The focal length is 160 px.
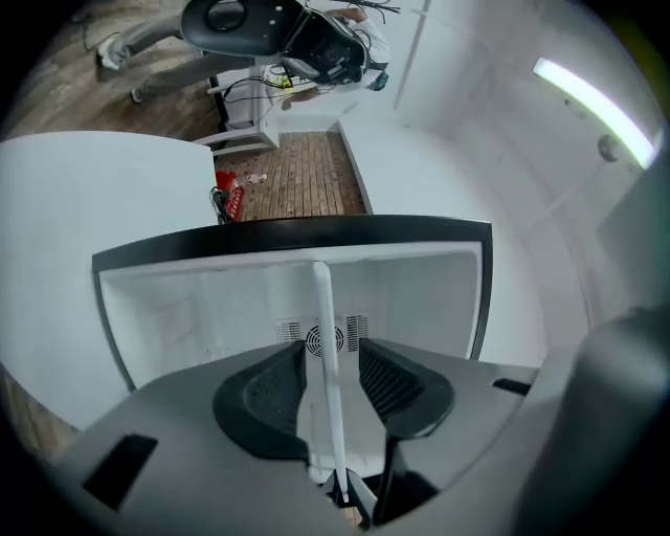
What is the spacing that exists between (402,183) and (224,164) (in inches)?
65.27

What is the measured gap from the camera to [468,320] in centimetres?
13.4

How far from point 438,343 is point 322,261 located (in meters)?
0.17

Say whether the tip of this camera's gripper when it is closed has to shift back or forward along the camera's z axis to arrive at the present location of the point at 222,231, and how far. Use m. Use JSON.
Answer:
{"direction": "back", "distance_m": 0.020}

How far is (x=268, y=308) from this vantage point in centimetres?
30.2

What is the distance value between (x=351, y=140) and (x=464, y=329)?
1.75 meters

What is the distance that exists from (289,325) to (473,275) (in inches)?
12.53

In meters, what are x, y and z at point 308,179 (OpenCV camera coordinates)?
(-0.216, -0.718, 1.205)

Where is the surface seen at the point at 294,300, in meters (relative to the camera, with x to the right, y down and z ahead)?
(-0.080, 0.071, 0.309)

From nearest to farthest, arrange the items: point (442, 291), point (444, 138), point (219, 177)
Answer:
point (442, 291), point (219, 177), point (444, 138)

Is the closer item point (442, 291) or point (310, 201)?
point (442, 291)

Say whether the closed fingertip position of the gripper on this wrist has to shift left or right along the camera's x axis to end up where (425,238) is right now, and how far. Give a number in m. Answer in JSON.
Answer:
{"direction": "right", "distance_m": 0.061}

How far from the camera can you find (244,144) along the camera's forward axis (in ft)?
4.08

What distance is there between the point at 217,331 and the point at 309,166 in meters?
1.45

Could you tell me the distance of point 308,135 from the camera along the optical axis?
1589 millimetres

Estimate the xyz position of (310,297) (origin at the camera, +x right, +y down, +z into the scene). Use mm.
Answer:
(-48, 64, 313)

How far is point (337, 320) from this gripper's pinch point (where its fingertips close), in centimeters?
22.0

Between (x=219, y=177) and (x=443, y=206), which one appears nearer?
(x=219, y=177)

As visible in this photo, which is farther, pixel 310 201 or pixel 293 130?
pixel 293 130

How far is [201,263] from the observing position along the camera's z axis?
3.57 inches

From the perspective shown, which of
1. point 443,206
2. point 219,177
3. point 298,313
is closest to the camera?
point 298,313

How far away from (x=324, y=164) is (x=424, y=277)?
4.918 ft

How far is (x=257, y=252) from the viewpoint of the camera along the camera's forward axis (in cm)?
9.4

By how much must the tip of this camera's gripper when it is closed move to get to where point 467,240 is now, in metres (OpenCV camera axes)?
(0.112, -0.077, 0.007)

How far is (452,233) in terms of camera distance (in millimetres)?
113

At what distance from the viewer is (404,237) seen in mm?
107

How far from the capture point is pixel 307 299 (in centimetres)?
31.2
